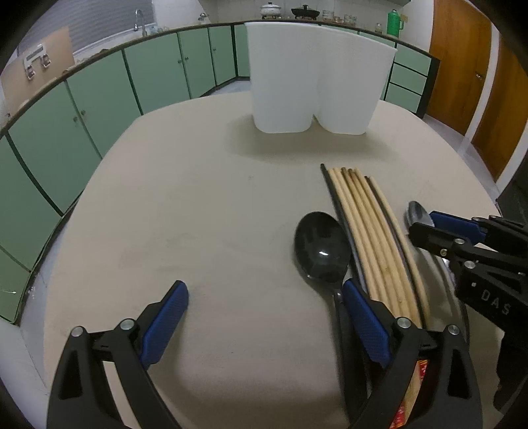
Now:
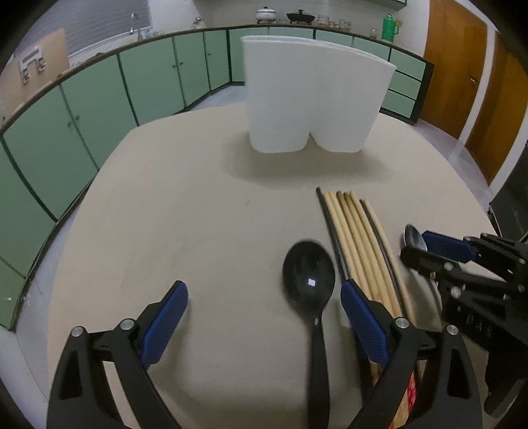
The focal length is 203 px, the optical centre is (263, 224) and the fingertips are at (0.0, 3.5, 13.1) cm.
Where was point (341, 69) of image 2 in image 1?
[340, 51]
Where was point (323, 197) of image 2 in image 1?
[328, 173]
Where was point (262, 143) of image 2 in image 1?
[266, 124]
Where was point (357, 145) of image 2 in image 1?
[361, 128]
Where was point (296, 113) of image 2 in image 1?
[298, 93]
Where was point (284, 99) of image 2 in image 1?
[287, 79]
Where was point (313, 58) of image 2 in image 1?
[314, 42]
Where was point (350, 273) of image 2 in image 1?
[358, 249]
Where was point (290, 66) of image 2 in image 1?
[291, 48]
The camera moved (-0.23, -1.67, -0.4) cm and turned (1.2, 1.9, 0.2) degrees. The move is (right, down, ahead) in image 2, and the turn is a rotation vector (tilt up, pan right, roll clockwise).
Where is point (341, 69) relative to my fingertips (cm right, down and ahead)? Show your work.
Match in image 1: (340, 51)
Lens distortion: too large to triangulate
Estimated depth ≈ 12.7 cm
Right of the camera ≈ 6.7 cm
Down from the camera ≈ -13.5 cm
From the fingertips = (right, down, depth) - fingertips = (6.7, -13.5, 12.7) - (0.0, 3.5, 13.1) = (6.7, -17.0, -0.4) cm
Between the fingers? no
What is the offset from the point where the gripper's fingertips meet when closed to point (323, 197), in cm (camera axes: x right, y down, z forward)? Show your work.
Match in image 1: (328, 173)
Lens distortion: too large to triangulate
Estimated depth ≈ 17.4 cm
Right of the camera ≈ 5.3 cm
Down from the camera ≈ -2.5 cm
From the fingertips = (right, down, depth) - fingertips = (5.3, -2.5, 17.4) - (0.0, 3.5, 13.1) = (5.3, -6.0, 4.3) cm
Between the fingers? no
